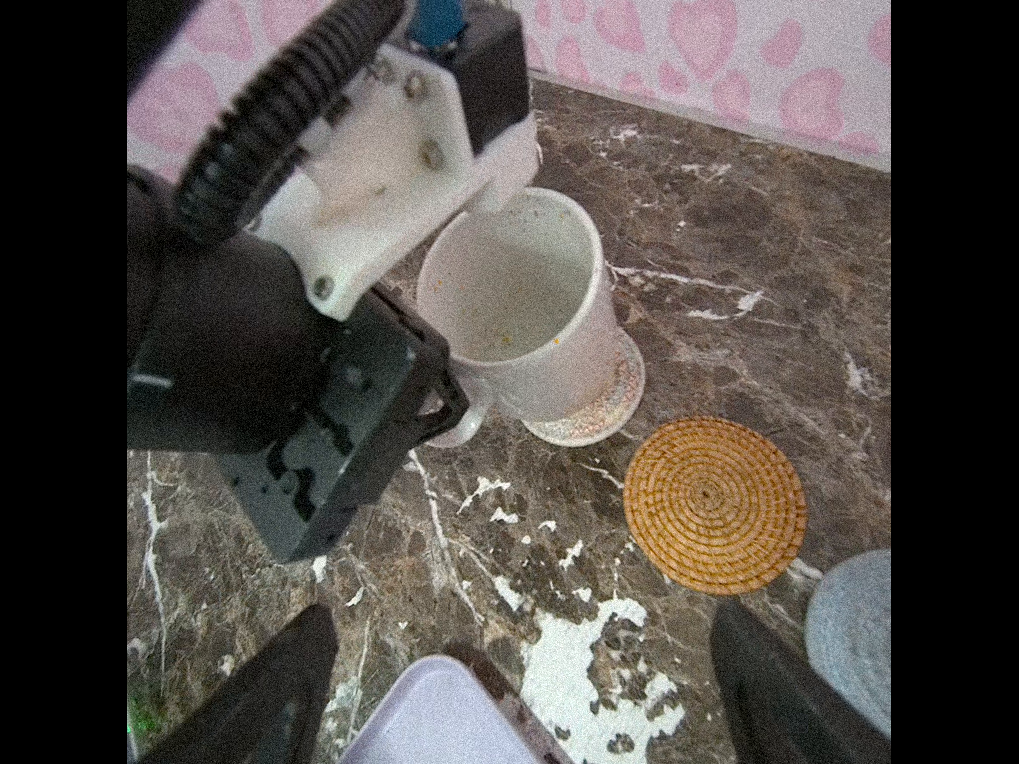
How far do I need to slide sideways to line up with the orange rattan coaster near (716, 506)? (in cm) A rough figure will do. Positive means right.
+13
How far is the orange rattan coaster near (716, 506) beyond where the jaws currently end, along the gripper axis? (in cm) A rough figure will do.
15
